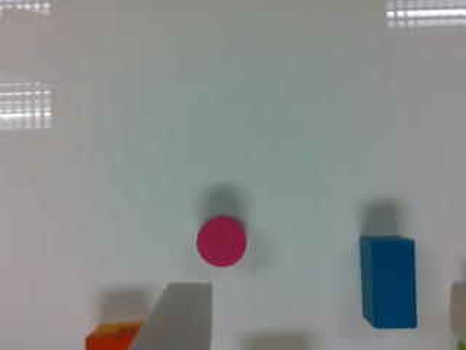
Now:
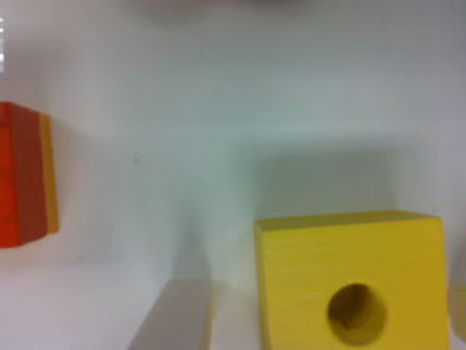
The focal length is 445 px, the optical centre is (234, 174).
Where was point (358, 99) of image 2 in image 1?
[291, 313]
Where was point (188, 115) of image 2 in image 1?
[212, 320]
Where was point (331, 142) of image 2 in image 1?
[278, 332]
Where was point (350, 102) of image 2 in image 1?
[287, 314]
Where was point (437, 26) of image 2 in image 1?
[326, 279]
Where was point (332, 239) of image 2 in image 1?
out of view
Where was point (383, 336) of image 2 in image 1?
out of view
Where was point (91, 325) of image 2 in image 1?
out of view
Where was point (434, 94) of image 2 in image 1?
[326, 310]
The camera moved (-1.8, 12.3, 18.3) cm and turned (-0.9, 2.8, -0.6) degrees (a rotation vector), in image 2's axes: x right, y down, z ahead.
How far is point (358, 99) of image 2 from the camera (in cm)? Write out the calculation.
Match in image 1: (291, 313)
Lens distortion: small
With the camera's turn undone = (291, 313) rotated by (0.9, -2.8, 0.6) degrees = (267, 305)
Shift in y = 305 − 99 = 206 px
Pixels from centre = 305 − 174 = 131 px
Depth = (focal length × move down − pixels from centre × move ahead) / shift = (445 × 12.3 − 131 × 18.3) / 206 = (5473.5 − 2397.3) / 206 = 3076.2 / 206 = 14.9 cm
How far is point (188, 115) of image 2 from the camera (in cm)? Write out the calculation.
Match in image 1: (212, 320)
Lens distortion: small
With the camera's turn undone = (212, 320) rotated by (0.9, -2.8, 0.6) degrees = (189, 312)
Shift in y = 312 − 115 = 197 px
Pixels from centre = 312 − 174 = 138 px
Depth = (focal length × move down − pixels from centre × move ahead) / shift = (445 × 12.3 − 138 × 18.3) / 197 = (5473.5 − 2525.4) / 197 = 2948.1 / 197 = 15.0 cm
